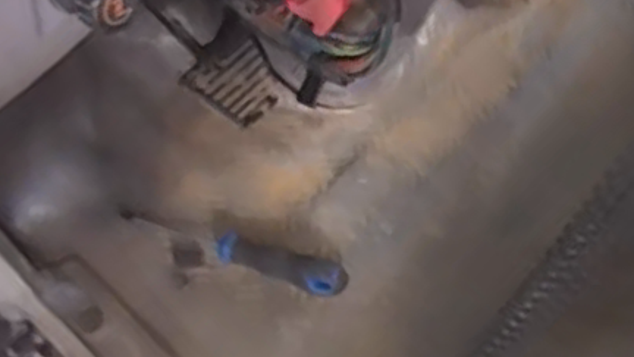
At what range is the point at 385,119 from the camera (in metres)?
0.825

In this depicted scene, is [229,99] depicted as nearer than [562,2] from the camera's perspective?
Yes

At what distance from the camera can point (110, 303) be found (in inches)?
29.79

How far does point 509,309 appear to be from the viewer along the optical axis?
0.588 m

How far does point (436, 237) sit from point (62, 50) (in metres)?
0.427

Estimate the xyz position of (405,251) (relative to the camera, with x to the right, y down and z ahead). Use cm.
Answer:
(7.8, 6.4, 76.1)

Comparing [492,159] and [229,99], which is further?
[492,159]

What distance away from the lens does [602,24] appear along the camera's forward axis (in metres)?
0.854

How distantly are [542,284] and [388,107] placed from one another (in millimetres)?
302

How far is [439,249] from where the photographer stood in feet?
2.490

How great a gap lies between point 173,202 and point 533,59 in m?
0.369

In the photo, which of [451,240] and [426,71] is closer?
[451,240]

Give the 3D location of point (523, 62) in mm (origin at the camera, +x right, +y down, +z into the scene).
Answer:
(203, -114, 845)

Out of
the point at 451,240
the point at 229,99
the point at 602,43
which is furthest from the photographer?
the point at 602,43

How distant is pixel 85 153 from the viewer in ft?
2.653

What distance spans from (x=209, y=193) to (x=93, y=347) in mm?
161

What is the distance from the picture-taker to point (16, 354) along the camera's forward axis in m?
0.890

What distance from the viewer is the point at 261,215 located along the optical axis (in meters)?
0.790

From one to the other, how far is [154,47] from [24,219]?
0.192 m

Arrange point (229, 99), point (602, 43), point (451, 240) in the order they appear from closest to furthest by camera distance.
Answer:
point (229, 99) < point (451, 240) < point (602, 43)

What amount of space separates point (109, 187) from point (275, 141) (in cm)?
15.3

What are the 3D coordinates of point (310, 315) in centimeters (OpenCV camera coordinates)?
(-0.5, 11.5, 74.8)

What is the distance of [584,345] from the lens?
2.004 feet
